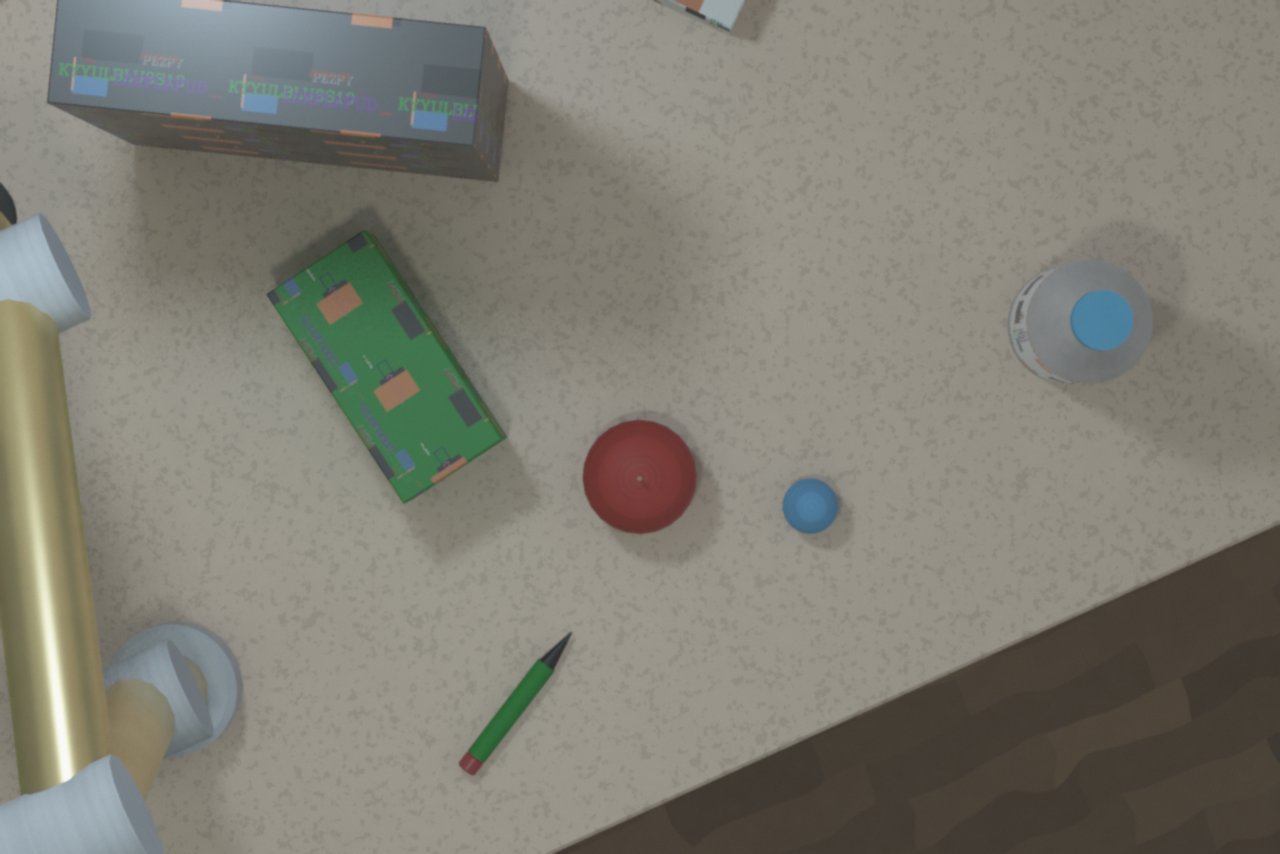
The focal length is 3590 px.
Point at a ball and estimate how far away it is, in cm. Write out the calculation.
Pixel: (810, 506)
Edge pixels: (782, 506), (837, 506)
Apparent size = 837 - 782 = 55 px
Actual size ≈ 2.9 cm
Depth = focal length · actual size / apparent size = 3590 · 2.9 / 55 = 189.3 cm
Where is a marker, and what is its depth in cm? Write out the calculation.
Pixel: (512, 709)
Edge pixels: (465, 770), (571, 632)
Apparent size = √((571 - 465)² + (770 - 632)²) = 174 px
Actual size ≈ 9.4 cm
Depth = focal length · actual size / apparent size = 3590 · 9.4 / 174 = 193.9 cm
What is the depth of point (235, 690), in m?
1.915
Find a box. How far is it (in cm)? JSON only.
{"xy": [284, 83], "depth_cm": 165.7}
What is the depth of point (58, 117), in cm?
194.3
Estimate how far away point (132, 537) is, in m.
1.945
